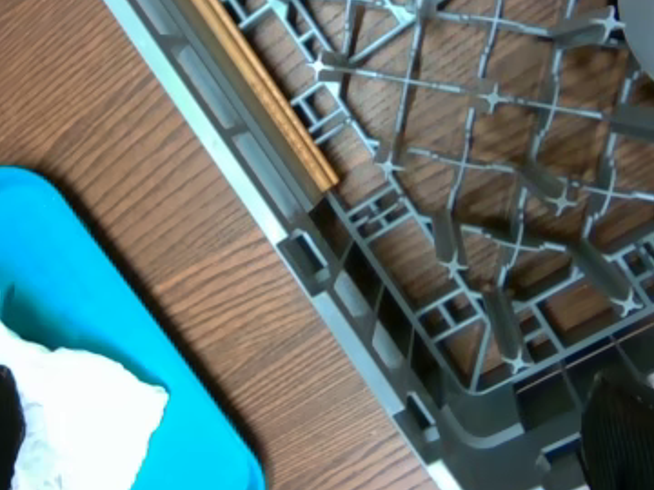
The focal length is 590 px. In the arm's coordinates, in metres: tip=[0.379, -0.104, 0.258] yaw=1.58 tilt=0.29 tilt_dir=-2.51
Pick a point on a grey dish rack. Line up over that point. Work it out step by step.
Grey dish rack: at (484, 403)
Going straight down, the gripper lands at: (379, 159)
Error right in the picture: about 0.066 m
Error up in the picture: about -0.136 m
Picture right, in the arm's axes = (cos(yaw), sin(yaw)) = (cos(1.58), sin(1.58)) = (-0.009, 1.000)
Picture up, in the arm's axes = (-sin(yaw), cos(yaw)) = (-1.000, -0.009)
Move = error right * picture right + error up * picture up = 0.066 * (-0.009, 1.000) + (-0.136) * (-1.000, -0.009) = (0.135, 0.067) m
New position = tip + move = (0.379, -0.104) + (0.135, 0.067) = (0.514, -0.037) m
Distance to move = sqrt(0.135^2 + 0.067^2) = 0.151 m
Lined up already (within 0.02 m)? 0.151 >= 0.02, so no
